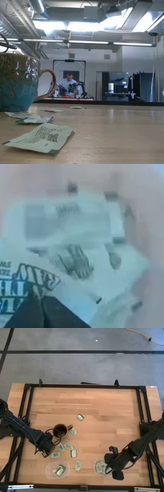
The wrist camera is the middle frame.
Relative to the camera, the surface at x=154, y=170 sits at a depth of 0.193 m.
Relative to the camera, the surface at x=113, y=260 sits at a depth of 0.169 m.
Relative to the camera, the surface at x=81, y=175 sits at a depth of 0.198 m.
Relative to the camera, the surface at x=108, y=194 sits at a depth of 0.191 m.
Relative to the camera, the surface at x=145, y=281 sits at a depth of 0.185 m.
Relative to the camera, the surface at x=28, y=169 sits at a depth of 0.202 m.
